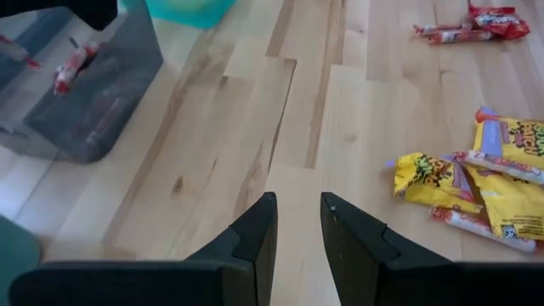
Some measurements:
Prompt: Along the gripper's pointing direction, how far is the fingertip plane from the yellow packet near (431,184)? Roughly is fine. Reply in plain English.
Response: 0.12 metres or so.

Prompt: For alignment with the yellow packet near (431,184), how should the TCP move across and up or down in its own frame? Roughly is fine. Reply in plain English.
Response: The sideways and vertical offset from the gripper's axis to the yellow packet near (431,184) is 0.13 metres right and 0.05 metres down.

